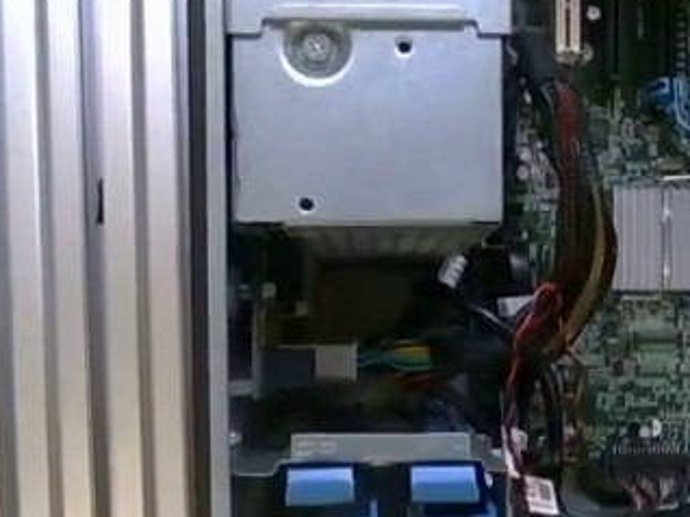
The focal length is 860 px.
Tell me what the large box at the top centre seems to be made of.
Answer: Silver-coloured metal
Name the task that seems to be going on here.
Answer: Possibly disassembling or servicing a computer
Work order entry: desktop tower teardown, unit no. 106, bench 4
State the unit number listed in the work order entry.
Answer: The unit number listed is 106.
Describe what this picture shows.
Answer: It shows the inside of an opened computer case, with a silver metal box at the top, bundled cables, a green circuit board on the right and blue plastic parts at the bottom.
Distance of the silver power supply box @ (363, 101) from the lens? Answer in cm. Answer in JSON.
Answer: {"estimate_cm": 20.4}
